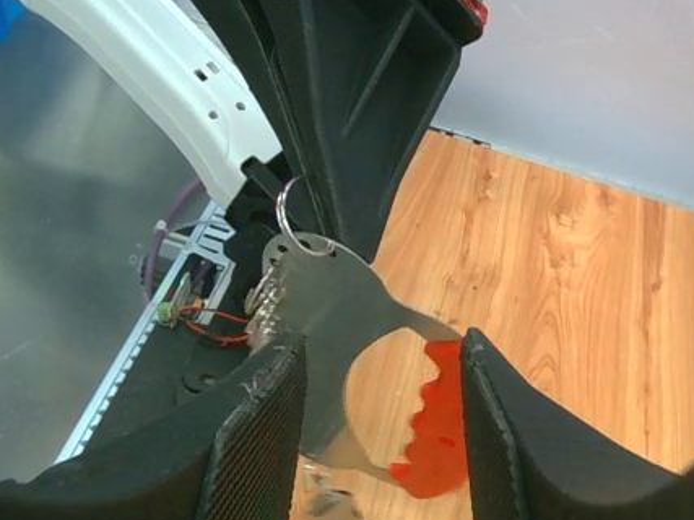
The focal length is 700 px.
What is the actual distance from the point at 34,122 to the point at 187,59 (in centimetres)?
26.5

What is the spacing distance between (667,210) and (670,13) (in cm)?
18.6

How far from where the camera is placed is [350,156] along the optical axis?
0.673 feet

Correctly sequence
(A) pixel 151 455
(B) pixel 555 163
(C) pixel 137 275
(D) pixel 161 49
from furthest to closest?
(B) pixel 555 163 > (C) pixel 137 275 > (D) pixel 161 49 > (A) pixel 151 455

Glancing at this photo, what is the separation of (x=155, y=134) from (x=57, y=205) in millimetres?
110

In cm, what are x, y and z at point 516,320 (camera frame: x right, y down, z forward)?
(13.8, 4.9, 56.2)

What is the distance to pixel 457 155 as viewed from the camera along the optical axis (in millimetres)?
675

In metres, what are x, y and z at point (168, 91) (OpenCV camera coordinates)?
(-0.106, -0.101, 0.428)

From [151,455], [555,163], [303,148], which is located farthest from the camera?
[555,163]

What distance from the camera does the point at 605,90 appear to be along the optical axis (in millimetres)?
670

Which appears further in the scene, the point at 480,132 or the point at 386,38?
the point at 480,132

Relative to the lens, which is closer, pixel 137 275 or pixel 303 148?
pixel 303 148

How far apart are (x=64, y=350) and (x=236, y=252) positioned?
5.71 inches

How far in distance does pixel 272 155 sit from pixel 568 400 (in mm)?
288

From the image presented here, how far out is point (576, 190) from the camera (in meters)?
0.666

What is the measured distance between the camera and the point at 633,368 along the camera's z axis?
546 mm

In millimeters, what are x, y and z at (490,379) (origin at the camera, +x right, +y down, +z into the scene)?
(23, 19, 109)

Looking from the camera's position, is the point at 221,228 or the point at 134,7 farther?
the point at 221,228

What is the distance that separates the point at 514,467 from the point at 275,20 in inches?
6.07

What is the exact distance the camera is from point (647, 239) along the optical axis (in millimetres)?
637

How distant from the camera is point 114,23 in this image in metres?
0.420

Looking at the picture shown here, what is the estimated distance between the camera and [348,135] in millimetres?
205

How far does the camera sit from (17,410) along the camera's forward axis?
18.48 inches
